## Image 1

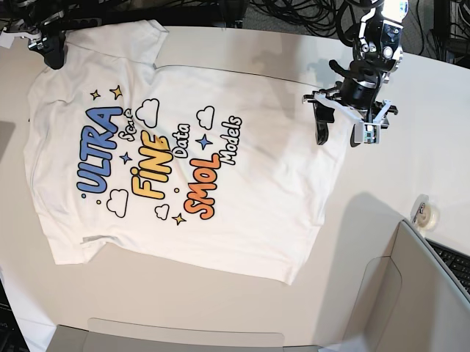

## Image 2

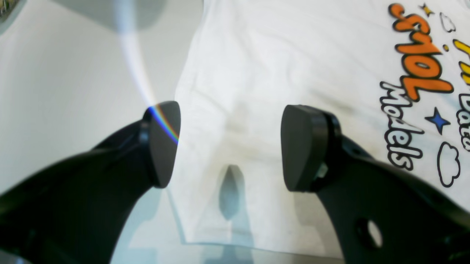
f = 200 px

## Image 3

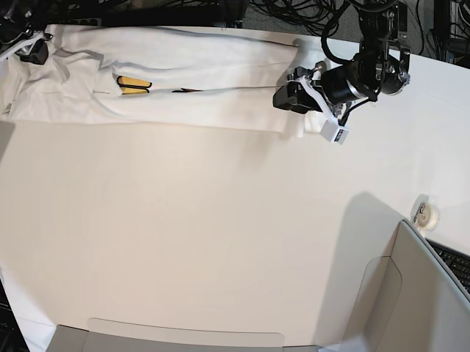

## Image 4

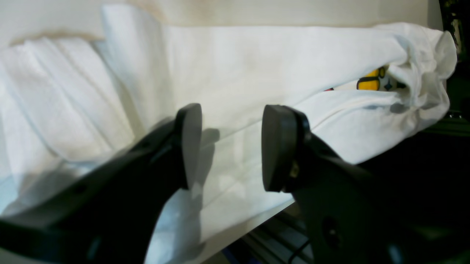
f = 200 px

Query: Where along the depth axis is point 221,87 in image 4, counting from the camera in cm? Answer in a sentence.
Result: Along the camera's viewing axis, point 221,87 in image 4 is 17.6 cm out.
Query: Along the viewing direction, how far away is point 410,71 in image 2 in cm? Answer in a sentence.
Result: Relative to the camera, point 410,71 in image 2 sits at a depth of 23.0 cm.
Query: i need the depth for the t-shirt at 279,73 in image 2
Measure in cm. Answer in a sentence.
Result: From where the picture was taken, the t-shirt at 279,73 in image 2 is about 22.2 cm away.
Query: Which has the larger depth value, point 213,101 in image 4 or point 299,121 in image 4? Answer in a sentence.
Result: Of the two, point 213,101 in image 4 and point 299,121 in image 4, the farther is point 213,101 in image 4.
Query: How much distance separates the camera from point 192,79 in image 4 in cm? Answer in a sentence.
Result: Point 192,79 in image 4 sits 15.9 cm from the camera.
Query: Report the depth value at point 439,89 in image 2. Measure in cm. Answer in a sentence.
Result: The range from the camera to point 439,89 in image 2 is 22.5 cm.
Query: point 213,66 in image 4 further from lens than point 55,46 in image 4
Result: Yes.
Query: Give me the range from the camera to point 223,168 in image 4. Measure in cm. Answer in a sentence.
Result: Point 223,168 in image 4 is at a depth of 19.0 cm.
